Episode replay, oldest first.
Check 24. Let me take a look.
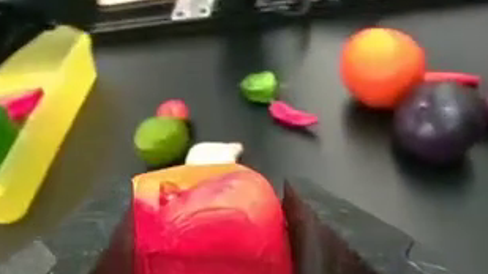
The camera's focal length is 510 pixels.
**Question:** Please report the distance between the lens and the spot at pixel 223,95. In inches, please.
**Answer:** 21.9 in

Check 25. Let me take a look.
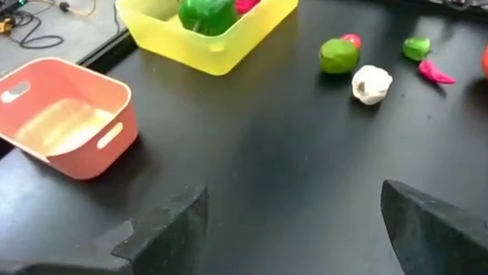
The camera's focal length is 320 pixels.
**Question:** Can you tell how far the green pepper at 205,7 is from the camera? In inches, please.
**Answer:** 17.4 in

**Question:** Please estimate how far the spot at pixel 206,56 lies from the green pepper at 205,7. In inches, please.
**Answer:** 3.0 in

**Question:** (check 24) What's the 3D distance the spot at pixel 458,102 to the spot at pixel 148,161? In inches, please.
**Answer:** 10.5 in

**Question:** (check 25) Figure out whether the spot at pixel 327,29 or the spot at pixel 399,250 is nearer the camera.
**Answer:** The spot at pixel 399,250

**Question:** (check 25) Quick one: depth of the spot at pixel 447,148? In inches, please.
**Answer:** 13.2 in

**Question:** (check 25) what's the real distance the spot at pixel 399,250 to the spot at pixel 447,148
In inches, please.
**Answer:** 12.0 in

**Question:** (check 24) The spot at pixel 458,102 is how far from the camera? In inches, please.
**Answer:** 16.9 in

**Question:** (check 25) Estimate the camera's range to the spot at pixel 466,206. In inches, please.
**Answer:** 11.4 in

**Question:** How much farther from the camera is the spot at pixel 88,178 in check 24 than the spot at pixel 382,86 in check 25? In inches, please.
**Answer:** 5.2 in

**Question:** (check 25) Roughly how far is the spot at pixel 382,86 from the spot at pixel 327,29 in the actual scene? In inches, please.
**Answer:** 6.9 in

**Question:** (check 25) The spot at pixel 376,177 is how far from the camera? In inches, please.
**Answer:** 12.6 in

